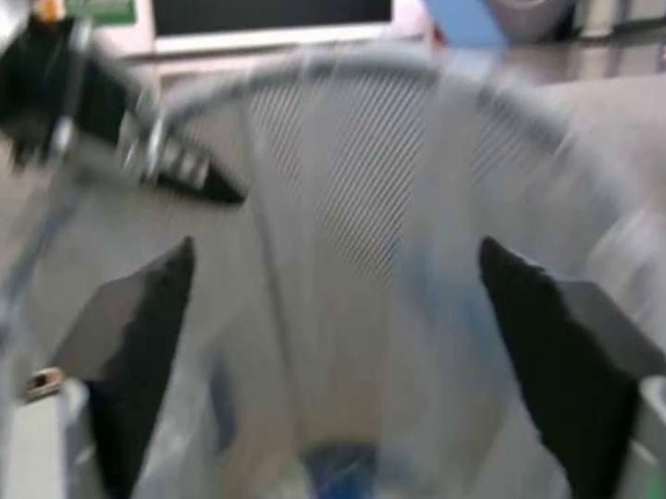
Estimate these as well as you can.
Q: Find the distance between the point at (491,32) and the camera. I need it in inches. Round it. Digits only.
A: 228
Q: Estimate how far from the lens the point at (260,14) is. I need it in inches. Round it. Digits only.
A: 176
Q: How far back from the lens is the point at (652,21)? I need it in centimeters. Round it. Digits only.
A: 567
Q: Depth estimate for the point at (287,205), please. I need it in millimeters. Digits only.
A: 263
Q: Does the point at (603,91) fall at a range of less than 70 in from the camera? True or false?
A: false
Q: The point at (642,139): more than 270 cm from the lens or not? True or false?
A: false
